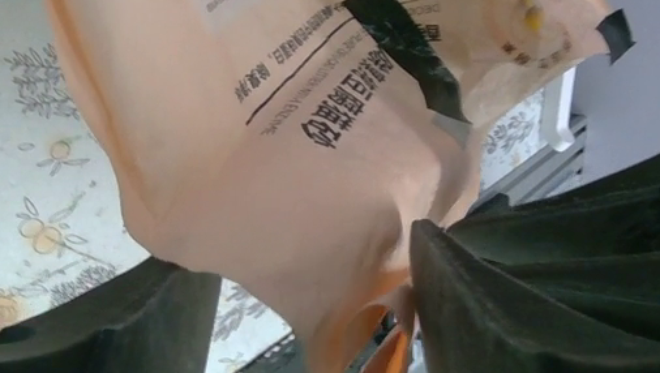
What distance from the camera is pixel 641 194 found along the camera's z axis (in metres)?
0.182

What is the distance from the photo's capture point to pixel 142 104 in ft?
0.402

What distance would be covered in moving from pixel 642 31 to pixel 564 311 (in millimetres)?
652

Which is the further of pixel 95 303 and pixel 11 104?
pixel 11 104

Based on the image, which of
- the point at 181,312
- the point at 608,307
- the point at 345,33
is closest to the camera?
the point at 181,312

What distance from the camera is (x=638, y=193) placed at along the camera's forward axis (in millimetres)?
183

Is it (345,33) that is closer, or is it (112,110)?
(112,110)

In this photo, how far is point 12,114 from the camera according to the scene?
0.757 feet

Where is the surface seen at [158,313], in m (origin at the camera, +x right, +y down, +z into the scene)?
(-0.028, 0.021, 0.094)

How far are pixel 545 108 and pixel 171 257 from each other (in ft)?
1.877

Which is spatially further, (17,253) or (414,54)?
(17,253)

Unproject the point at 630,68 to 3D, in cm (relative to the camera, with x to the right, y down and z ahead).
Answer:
(35.3, -13.9, 64.9)

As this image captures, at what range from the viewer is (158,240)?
122 mm

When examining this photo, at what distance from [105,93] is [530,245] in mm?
155

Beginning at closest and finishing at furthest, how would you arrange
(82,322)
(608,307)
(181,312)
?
(82,322)
(181,312)
(608,307)

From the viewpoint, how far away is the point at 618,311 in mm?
165

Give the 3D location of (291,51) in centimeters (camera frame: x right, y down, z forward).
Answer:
(-1.2, -4.2, 17.3)

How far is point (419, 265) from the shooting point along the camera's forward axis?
0.460 ft

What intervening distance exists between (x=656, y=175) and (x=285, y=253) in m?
0.128

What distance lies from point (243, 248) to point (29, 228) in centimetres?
16.4

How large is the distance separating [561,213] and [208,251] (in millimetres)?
128

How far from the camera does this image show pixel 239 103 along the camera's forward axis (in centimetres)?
15.1

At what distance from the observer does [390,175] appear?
0.560 ft
